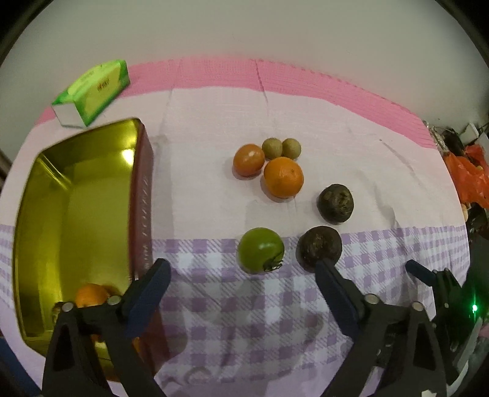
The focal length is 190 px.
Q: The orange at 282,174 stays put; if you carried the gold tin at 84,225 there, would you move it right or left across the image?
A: right
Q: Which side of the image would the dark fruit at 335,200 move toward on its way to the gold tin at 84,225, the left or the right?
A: left
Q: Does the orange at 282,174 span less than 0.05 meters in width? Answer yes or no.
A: yes
